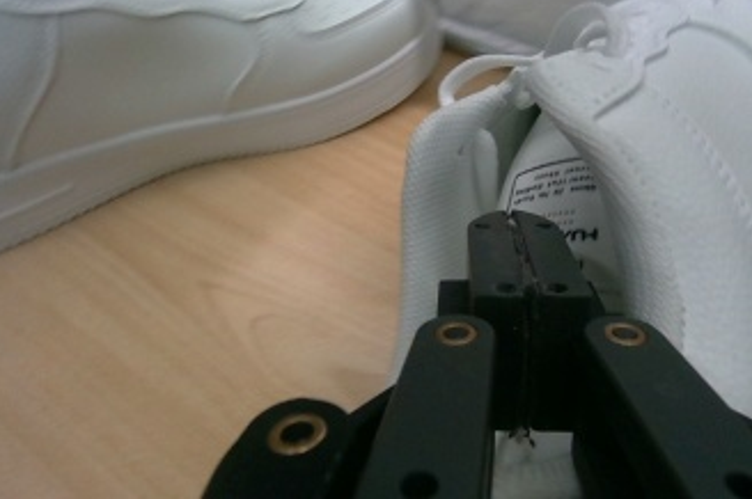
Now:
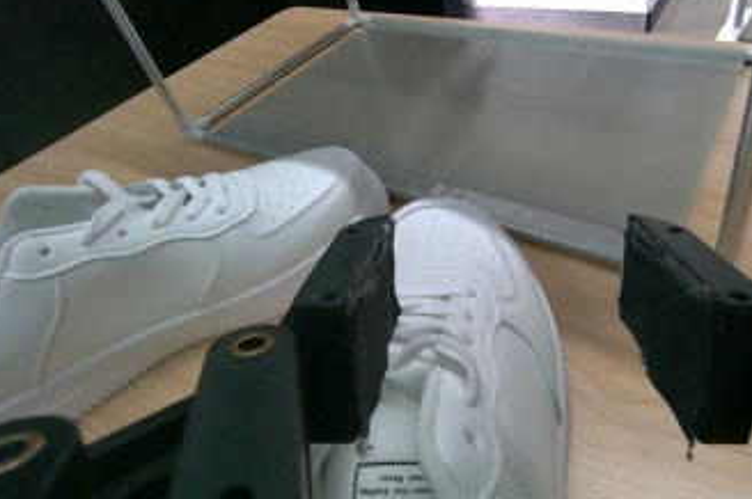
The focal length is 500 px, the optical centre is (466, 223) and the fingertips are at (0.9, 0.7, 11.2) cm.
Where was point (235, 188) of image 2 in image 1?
out of view
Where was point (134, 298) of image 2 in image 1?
[146, 79]
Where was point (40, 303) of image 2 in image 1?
[24, 51]
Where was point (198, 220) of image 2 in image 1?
out of view
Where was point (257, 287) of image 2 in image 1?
[294, 100]
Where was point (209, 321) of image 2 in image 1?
[231, 133]
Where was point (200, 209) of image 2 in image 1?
out of view
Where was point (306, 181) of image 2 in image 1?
out of view
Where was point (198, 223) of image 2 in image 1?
[234, 0]
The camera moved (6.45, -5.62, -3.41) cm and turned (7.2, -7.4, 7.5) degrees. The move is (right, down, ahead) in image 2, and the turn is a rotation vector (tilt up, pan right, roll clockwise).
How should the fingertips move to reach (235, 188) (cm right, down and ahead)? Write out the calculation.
Match in image 1: out of view, so can't triangulate
Depth ≈ 29.0 cm
Right of the camera = (x - centre x) · depth / focal length = (235 - 466) · 29.0 / 500 = -13.4 cm
Down from the camera = (y - centre y) · depth / focal length = (188 - 223) · 29.0 / 500 = -2.0 cm
Offset = (right, down, depth) - fingertips = (-13.4, -2.0, 29.0) - (0.9, 0.7, 11.2) = (-14.3, -2.7, 17.8) cm
Is that point where the fingertips would close? no
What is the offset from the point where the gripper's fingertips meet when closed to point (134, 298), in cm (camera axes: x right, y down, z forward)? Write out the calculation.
Match in image 1: (146, 79)
Lens distortion: small
With the camera's turn undone = (146, 79) rotated by (-7.2, 7.4, -7.5) degrees = (226, 187)
Disparity in y = 187 - 298 = -111 px
Pixels from centre = 187 - 223 = -36 px
Depth = (focal length · move down - pixels from centre · move ahead) / disparity = (500 · (-5.62) - (-36) · (-3.41)) / (-111) = (-2810 - 122.76) / (-111) = -2932.76 / (-111) = 26.4 cm
Right of the camera ≈ -17.7 cm
Down from the camera ≈ 4.0 cm
Offset = (right, down, depth) - fingertips = (-17.7, 4.0, 26.4) - (0.9, 0.7, 11.2) = (-18.6, 3.3, 15.2) cm
Is that point where the fingertips would close? no
